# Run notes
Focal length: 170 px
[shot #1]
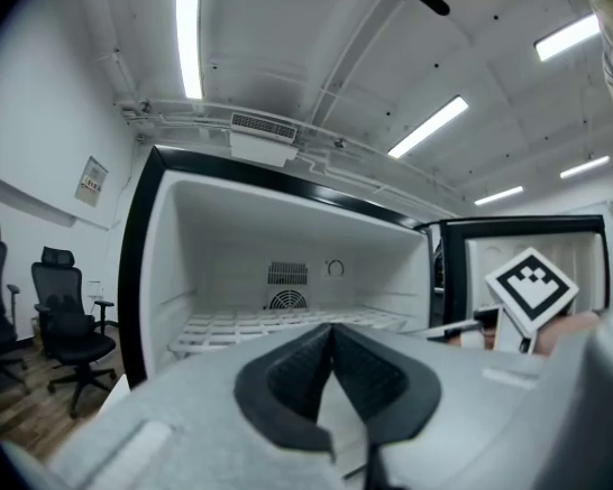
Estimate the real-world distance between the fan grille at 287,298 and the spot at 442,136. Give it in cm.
352.2 centimeters.

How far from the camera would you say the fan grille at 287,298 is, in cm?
34.4 centimeters.

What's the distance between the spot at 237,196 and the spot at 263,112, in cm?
224.6 centimeters.

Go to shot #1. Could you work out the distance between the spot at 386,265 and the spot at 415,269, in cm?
6.7 centimeters.

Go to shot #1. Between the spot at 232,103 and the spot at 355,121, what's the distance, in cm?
187.0 centimeters.

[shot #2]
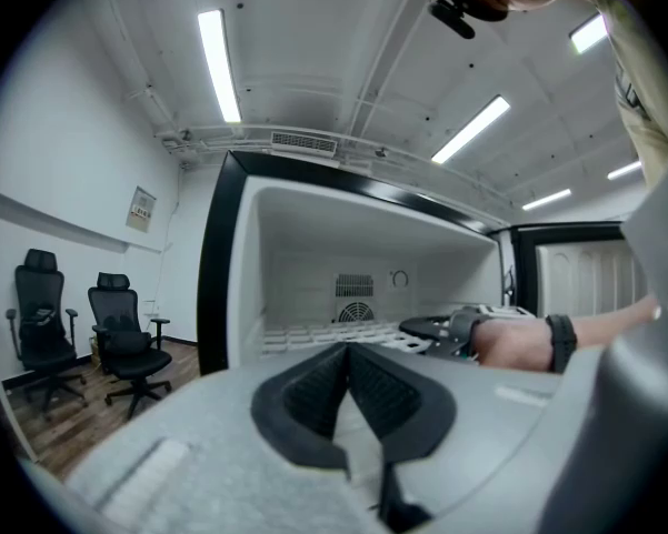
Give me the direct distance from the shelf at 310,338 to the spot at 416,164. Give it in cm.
326.7 centimeters.

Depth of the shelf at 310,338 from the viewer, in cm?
22.9 centimeters.

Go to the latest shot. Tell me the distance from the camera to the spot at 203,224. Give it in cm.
225.0 centimeters.

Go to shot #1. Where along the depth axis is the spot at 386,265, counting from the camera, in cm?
33.1 centimeters.

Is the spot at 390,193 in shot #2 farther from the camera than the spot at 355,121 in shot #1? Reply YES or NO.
NO.

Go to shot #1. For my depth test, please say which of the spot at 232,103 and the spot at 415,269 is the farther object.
The spot at 232,103.

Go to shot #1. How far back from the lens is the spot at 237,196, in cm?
15.4 centimeters.

